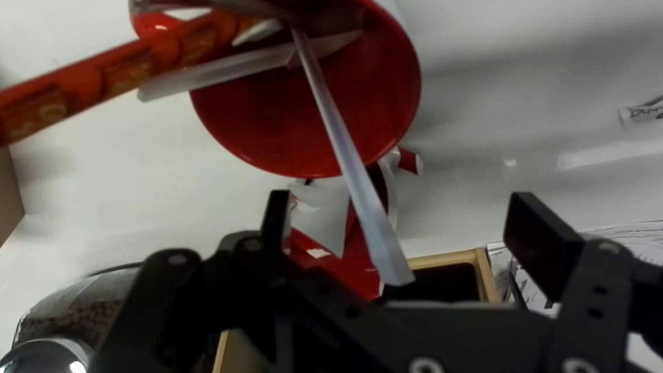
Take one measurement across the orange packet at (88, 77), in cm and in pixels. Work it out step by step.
Actual size ~ 1.1 cm
Edge pixels: (81, 61), (99, 103)
Size in the image = sqrt((99 - 81)**2 + (103 - 61)**2) = 46 px
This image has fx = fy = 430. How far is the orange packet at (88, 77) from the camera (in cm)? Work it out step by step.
Depth = focal length * actual size / size in the image = 430 * 1.1 / 46 = 10.3 cm
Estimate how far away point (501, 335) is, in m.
0.09
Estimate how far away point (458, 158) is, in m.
0.33
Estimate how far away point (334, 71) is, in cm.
23.4
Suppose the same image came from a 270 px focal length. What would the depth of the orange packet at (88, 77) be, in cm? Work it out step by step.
Depth = focal length * actual size / size in the image = 270 * 1.1 / 46 = 6.5 cm
